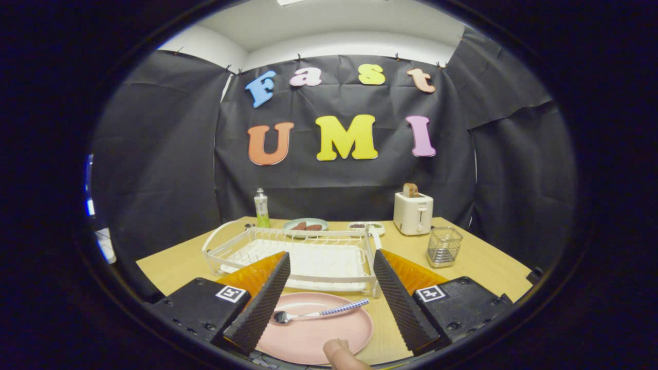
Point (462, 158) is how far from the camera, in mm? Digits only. 833
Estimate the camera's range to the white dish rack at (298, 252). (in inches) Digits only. 18.4
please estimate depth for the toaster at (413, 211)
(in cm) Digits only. 57.8
